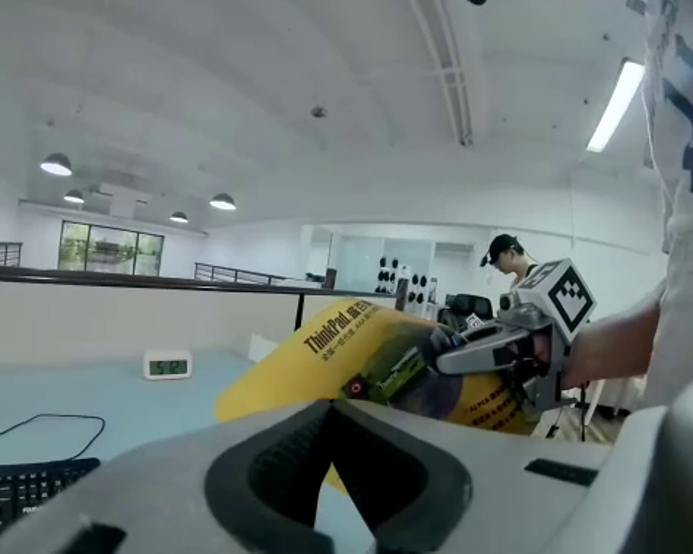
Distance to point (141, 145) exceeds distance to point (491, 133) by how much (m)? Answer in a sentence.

Subtracting the depth of point (491, 133) from that of point (141, 145) gives 0.42 m.

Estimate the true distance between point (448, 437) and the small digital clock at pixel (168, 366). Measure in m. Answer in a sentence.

In the real scene, point (448, 437) and the small digital clock at pixel (168, 366) are separated by 0.70 m, point to point.

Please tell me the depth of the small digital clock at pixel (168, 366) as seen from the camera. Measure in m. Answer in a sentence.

The range from the camera to the small digital clock at pixel (168, 366) is 0.47 m.

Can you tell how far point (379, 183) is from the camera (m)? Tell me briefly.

The depth of point (379, 183) is 3.61 m.

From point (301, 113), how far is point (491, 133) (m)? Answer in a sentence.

A straight line from point (301, 113) to point (491, 133) would be 2.91 m long.

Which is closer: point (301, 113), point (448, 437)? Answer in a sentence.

When point (301, 113) and point (448, 437) are compared by distance to the camera, the closer is point (448, 437).

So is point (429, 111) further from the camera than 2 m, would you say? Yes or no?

yes

